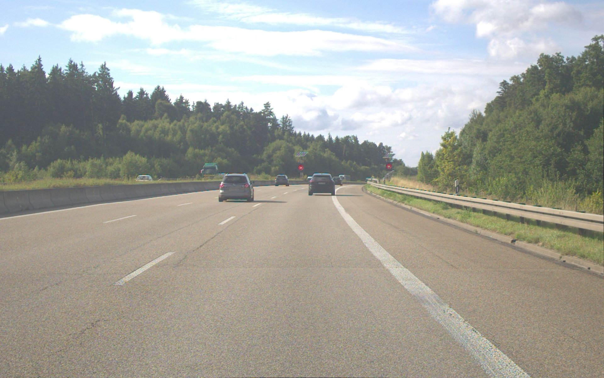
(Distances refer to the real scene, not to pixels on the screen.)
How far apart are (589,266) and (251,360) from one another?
11.2m

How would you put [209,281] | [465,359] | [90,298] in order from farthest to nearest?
[209,281]
[90,298]
[465,359]

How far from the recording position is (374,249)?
21625 mm

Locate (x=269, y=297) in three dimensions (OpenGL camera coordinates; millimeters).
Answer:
(-377, -1368, -13223)

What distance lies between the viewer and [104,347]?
9.30 m

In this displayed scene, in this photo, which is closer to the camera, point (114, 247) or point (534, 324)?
point (534, 324)

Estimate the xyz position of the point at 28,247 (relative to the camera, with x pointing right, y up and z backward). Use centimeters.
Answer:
(-547, -124, -2172)

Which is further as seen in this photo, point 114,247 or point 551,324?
point 114,247

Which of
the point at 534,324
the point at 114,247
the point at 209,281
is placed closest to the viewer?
the point at 534,324

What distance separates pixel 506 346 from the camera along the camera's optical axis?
9772 mm

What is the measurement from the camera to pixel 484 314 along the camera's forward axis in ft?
38.7

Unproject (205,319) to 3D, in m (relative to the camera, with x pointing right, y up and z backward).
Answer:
(-0.98, -1.39, -11.18)

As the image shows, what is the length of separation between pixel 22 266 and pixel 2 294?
3.98 m

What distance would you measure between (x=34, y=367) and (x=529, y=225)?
21.1 meters

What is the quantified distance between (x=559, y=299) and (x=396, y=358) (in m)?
5.00

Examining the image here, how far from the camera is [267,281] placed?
1518cm

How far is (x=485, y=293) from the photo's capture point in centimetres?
1384

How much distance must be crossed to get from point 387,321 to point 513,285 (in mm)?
4141

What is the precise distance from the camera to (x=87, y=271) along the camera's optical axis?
1647cm

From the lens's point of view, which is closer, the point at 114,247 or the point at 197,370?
the point at 197,370

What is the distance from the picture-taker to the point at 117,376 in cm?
802

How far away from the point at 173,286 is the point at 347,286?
2.34 meters

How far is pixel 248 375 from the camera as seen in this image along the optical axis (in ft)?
26.7
